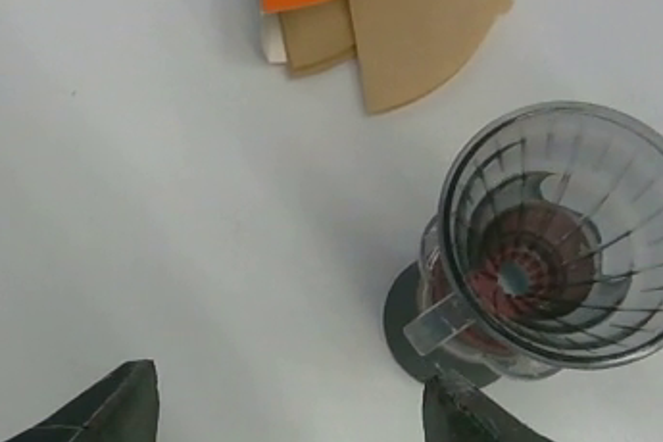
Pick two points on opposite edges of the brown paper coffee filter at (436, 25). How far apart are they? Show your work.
True size ≈ 10.8 cm
Endpoints: (357, 42), (504, 12)
Size in the image = √((504 - 357)² + (42 - 12)²) = 150 px
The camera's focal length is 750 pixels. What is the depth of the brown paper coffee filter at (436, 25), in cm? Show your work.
Distance = focal length · true size / size in the image = 750 · 10.8 / 150 = 54.0 cm
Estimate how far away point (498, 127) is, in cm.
29.4
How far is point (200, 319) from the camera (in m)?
0.485
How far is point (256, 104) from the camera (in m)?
0.518
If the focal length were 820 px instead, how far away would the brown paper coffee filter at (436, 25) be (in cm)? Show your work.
Distance = focal length · true size / size in the image = 820 · 10.8 / 150 = 59.0 cm
